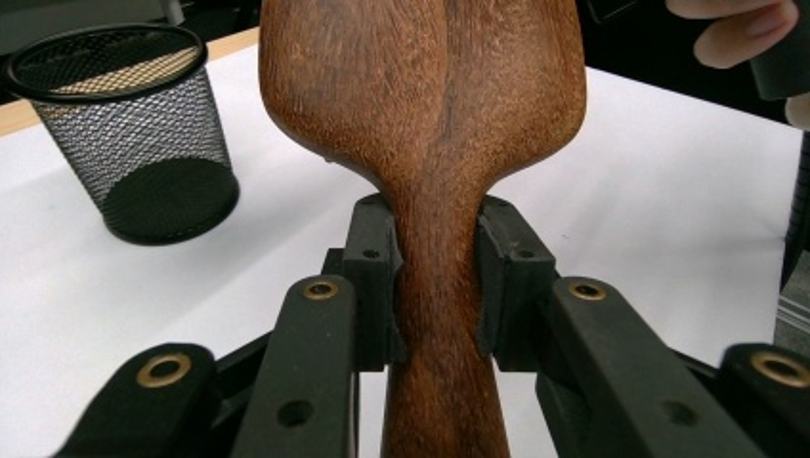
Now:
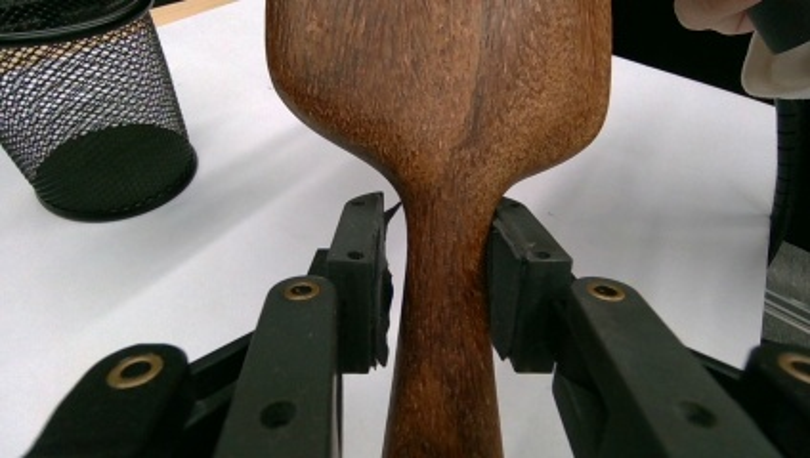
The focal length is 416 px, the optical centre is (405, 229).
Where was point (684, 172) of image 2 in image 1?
[699, 195]
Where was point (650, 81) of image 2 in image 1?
[666, 105]
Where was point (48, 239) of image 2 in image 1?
[114, 261]
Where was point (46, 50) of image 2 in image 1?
[125, 104]
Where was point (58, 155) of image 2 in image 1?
[121, 186]
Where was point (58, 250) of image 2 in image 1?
[122, 271]
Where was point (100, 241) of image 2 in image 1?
[157, 263]
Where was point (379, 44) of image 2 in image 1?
moved
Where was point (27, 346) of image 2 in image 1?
[100, 355]
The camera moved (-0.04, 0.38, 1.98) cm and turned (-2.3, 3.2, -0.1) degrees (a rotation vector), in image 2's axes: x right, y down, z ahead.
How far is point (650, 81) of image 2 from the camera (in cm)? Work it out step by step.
Same point in image 1: (666, 105)
Lens distortion: small
With the camera's turn undone = (666, 105) rotated by (2.3, -3.2, 0.1) degrees = (638, 91)
Parallax in x = 638 - 650 = -12 px
Pixels from centre = 638 - 405 = 233 px
Depth = (focal length * move right - pixels from centre * move ahead) / parallax = (416 * (-0.04) - 233 * 1.98) / (-12) = (-16.64 - 461.34) / (-12) = -477.98 / (-12) = 39.8 cm
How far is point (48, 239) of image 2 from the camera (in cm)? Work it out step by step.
Same point in image 1: (114, 261)
Lens distortion: small
With the camera's turn undone = (114, 261) rotated by (2.3, -3.2, 0.1) degrees = (79, 245)
Parallax in x = 79 - 48 = 31 px
Pixels from centre = 79 - 405 = -326 px
Depth = (focal length * move right - pixels from centre * move ahead) / parallax = (416 * (-0.04) - (-326) * 1.98) / 31 = (-16.64 - (-645.48)) / 31 = 628.84 / 31 = 20.3 cm
